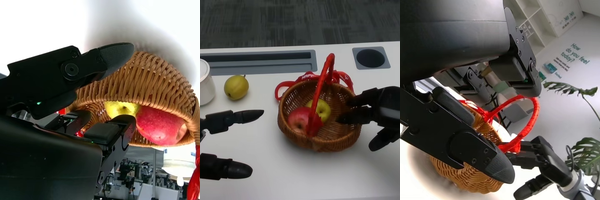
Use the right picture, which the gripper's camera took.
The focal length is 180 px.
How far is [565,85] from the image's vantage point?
2032 millimetres

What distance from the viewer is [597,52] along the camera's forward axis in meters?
2.965

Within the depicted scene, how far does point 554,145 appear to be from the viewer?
2.671 meters

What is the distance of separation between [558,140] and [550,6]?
2572mm

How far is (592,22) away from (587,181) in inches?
148.89

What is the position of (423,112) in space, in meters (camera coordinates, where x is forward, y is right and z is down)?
(0.093, -0.039, 0.006)

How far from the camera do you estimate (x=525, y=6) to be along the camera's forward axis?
354.9 cm

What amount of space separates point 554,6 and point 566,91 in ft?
7.687

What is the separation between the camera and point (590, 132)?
7.936 feet

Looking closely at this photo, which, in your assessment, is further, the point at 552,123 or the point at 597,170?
the point at 552,123

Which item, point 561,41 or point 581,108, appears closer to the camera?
point 581,108

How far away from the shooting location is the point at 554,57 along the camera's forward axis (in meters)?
3.585

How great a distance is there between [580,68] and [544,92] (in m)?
0.769

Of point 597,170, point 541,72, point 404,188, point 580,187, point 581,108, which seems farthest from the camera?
point 541,72

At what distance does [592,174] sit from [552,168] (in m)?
1.228

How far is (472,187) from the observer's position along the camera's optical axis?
0.971 feet

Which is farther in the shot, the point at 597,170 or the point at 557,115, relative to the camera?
the point at 557,115

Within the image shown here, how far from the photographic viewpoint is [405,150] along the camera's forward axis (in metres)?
0.308

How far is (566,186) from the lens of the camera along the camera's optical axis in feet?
1.202

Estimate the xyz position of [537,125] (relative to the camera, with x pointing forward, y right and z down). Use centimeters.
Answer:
(306.2, 64.7, 43.5)

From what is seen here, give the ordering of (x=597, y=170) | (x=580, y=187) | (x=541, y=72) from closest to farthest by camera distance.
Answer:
(x=580, y=187) → (x=597, y=170) → (x=541, y=72)

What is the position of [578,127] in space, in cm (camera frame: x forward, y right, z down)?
(256.0, 115.6, 40.9)

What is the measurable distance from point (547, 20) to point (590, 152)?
9.725ft
